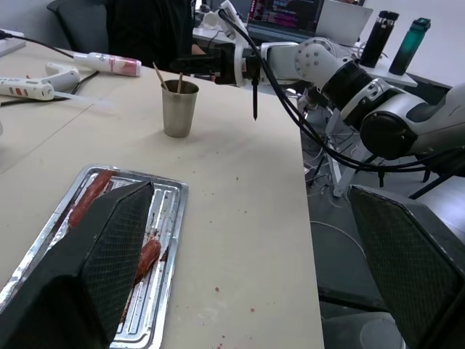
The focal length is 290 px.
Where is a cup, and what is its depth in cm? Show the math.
Position in the image: (178, 105)
Endpoints: (180, 91), (180, 137)
Size in pixels = 137 - 91 = 46 px
Real size ≈ 7.5 cm
Depth = focal length · real size / size in pixels = 290 · 7.5 / 46 = 47.3 cm
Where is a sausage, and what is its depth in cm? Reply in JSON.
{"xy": [97, 185], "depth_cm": 34.6}
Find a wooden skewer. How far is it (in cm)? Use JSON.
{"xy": [165, 85], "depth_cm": 46.0}
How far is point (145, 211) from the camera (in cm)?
9.3
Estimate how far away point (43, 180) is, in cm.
35.3
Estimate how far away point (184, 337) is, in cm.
23.4
